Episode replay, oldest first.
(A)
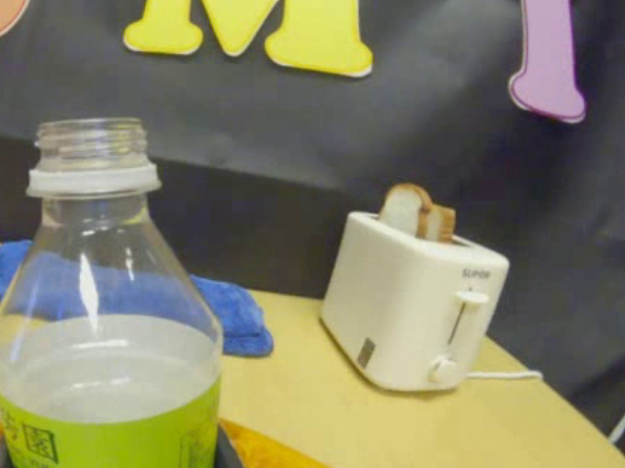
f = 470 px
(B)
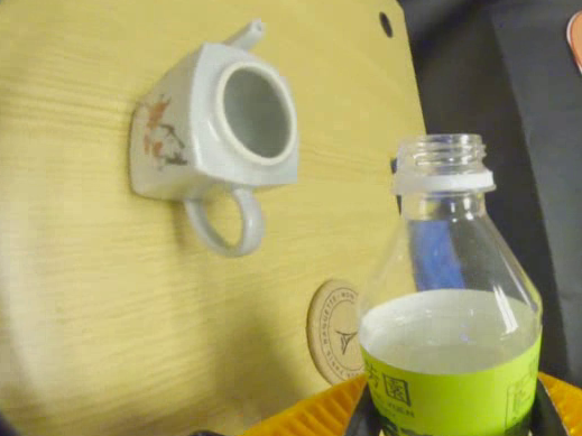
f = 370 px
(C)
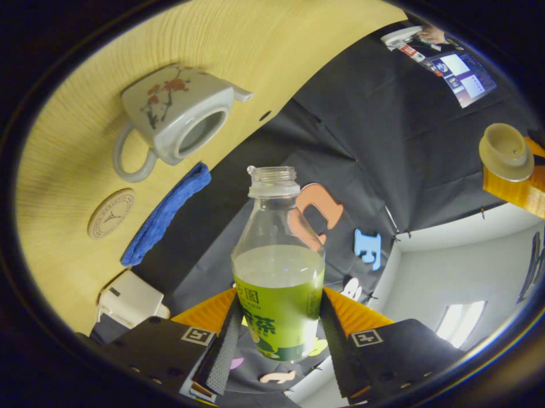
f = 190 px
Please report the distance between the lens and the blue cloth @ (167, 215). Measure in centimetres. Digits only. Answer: 42.2
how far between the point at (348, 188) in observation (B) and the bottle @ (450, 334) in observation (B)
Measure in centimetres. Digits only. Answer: 29.2
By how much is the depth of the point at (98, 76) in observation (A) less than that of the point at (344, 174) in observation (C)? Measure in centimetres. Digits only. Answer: 47.1
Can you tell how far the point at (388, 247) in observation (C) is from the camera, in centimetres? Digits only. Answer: 132.9
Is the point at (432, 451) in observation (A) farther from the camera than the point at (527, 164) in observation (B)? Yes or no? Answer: No.
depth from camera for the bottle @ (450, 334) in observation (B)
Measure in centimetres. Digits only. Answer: 8.7
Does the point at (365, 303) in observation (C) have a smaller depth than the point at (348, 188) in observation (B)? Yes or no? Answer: No.
